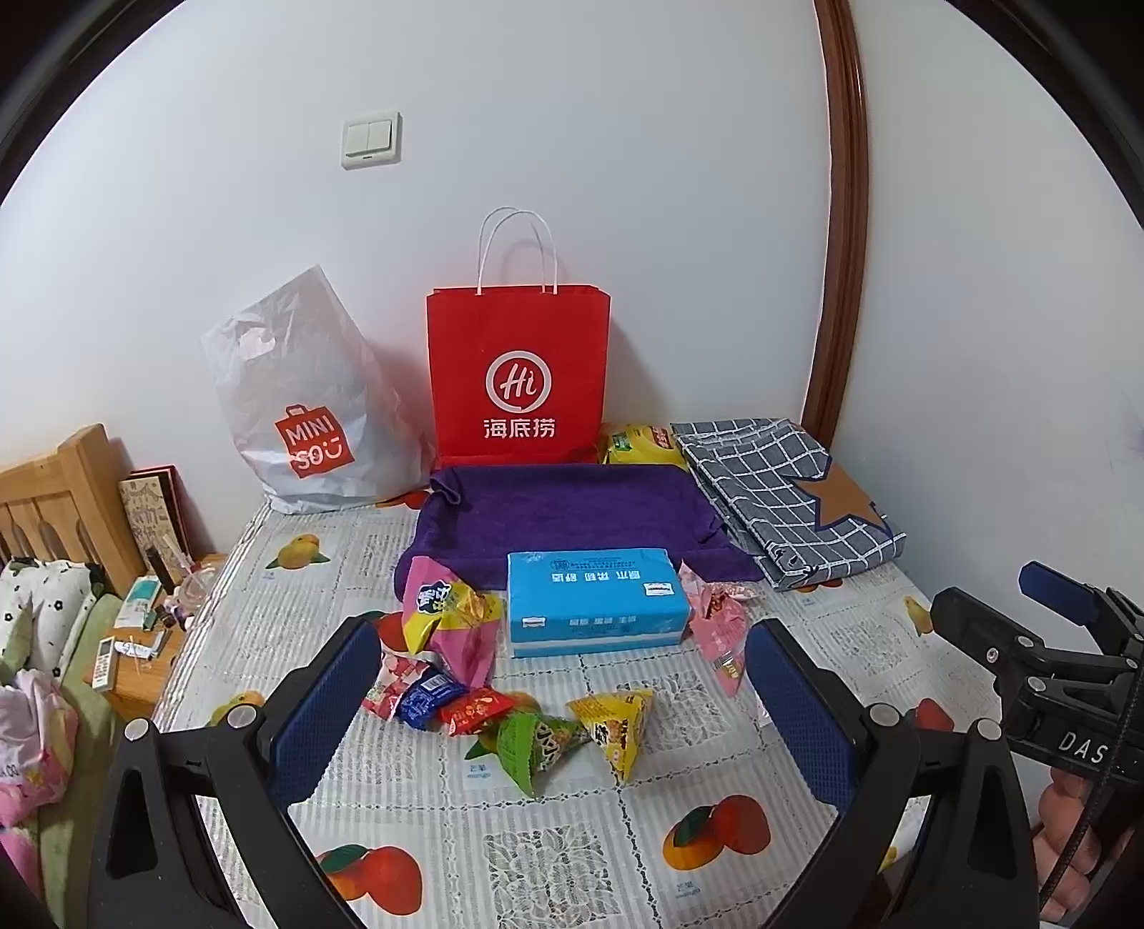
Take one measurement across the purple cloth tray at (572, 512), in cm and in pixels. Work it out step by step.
Actual size ≈ 35.5 cm
Edges: (413, 534), (721, 518)
Apparent size = √((721 - 413)² + (534 - 518)²) = 308 px
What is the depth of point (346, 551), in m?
0.480
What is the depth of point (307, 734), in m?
0.066
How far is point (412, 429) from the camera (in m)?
0.586
